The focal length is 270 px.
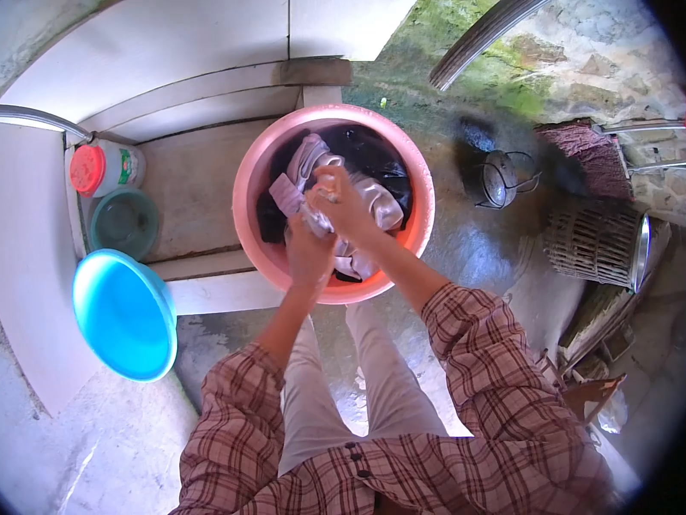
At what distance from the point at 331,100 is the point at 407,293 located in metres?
0.479

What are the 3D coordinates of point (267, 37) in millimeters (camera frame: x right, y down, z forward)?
(-148, -464, 396)

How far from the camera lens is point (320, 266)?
15.03 inches

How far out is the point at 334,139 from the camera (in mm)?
487

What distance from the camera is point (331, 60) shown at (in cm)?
52.7

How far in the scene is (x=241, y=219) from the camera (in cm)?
47.5

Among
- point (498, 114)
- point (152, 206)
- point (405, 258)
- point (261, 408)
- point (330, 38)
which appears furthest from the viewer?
point (498, 114)

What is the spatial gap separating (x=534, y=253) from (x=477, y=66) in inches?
45.37

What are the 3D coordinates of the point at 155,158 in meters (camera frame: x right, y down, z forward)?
(-0.627, -0.328, 0.679)

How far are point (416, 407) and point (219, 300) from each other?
0.559 metres

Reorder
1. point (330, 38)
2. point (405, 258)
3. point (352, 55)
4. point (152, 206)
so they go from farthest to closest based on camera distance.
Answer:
point (152, 206) → point (352, 55) → point (330, 38) → point (405, 258)

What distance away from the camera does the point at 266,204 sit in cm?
51.4

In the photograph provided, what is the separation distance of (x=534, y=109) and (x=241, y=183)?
114.8 centimetres

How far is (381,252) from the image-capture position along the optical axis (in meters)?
0.355

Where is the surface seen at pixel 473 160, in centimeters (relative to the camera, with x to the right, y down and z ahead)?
(63.3, -44.8, 108.7)

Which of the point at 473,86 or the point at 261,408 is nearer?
the point at 261,408

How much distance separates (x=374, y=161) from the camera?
1.607 feet

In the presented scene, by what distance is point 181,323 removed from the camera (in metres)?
0.995

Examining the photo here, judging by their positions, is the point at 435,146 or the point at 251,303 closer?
the point at 251,303

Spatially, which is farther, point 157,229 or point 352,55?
point 157,229

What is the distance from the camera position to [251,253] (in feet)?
1.602

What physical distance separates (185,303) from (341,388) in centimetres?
86.1

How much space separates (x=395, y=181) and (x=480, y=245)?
0.890m
